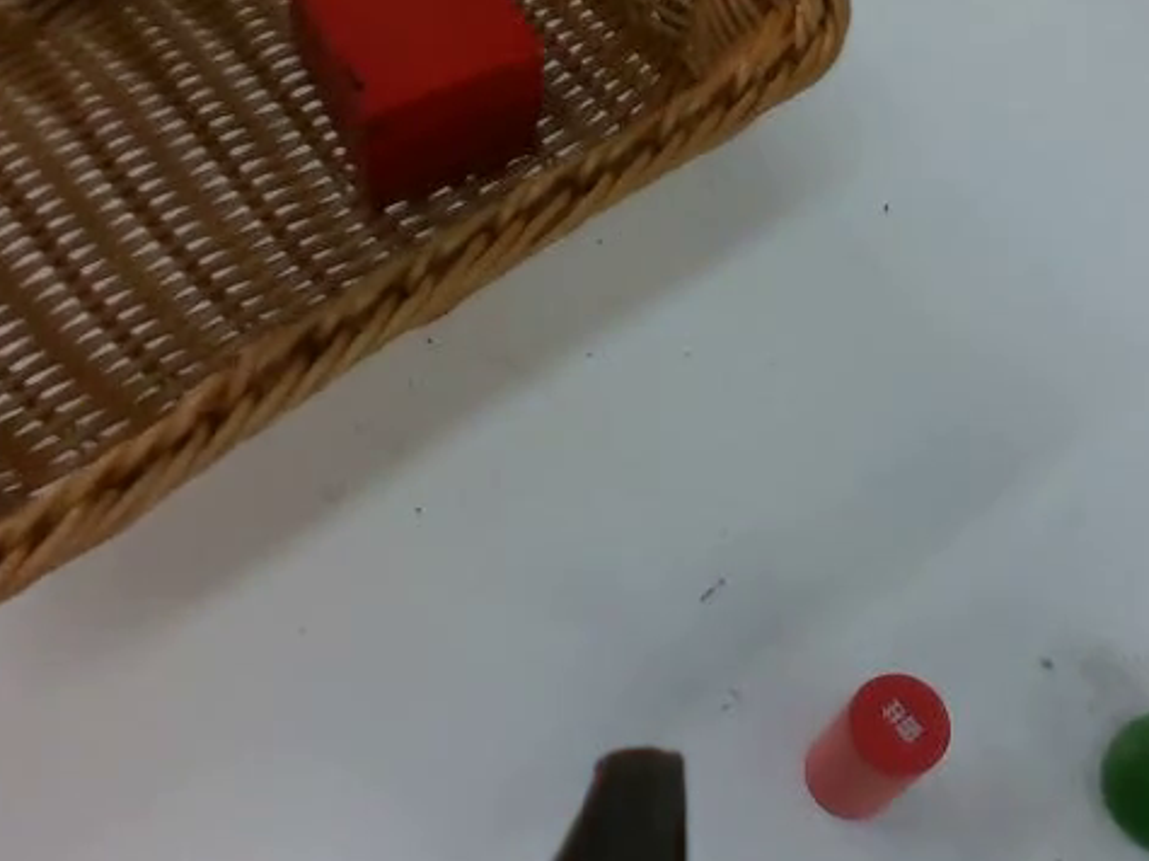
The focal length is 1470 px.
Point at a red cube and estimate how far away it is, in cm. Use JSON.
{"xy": [422, 49], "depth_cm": 46.2}
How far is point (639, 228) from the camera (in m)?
0.540
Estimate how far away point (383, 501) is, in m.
0.476
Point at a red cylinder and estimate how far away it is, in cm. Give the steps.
Pixel: (888, 736)
Edge pixels: (843, 713), (911, 782)
Apparent size = √((911 - 843)² + (782 - 713)²) = 97 px
True size ≈ 2.5 cm
Distance = focal length × true size / apparent size = 1470 × 2.5 / 97 = 37.9 cm
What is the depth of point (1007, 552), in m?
0.499
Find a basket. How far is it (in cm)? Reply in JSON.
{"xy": [141, 255], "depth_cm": 49.2}
